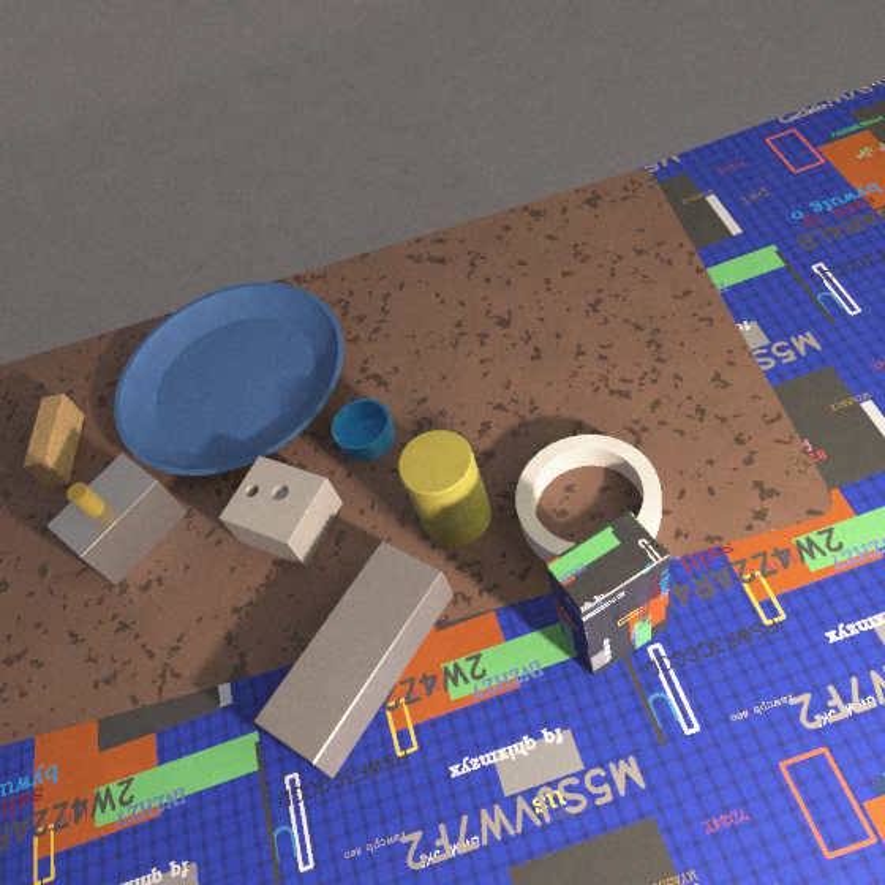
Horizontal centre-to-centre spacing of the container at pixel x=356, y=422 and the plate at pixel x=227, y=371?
14 cm
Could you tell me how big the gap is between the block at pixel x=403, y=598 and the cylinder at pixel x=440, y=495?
3 cm
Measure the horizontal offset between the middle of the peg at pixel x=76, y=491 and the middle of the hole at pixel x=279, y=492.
14 cm
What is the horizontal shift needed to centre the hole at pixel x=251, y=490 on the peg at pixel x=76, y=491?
12 cm
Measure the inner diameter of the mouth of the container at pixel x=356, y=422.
4 cm
